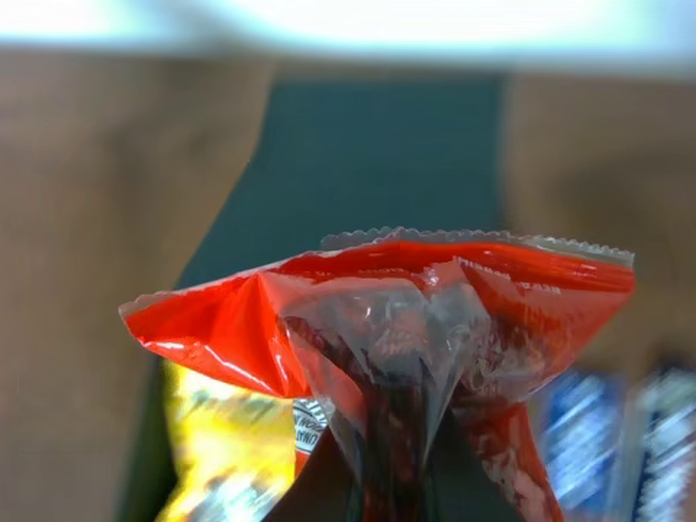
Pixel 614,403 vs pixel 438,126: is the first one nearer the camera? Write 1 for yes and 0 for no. 1
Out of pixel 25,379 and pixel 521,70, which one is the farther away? Pixel 25,379 is further.
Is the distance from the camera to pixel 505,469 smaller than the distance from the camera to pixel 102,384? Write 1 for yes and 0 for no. 1
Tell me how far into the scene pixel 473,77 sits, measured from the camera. The depth is 362 mm.
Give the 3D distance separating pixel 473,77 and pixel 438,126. ~50 mm
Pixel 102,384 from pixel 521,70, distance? It's about 412 mm.
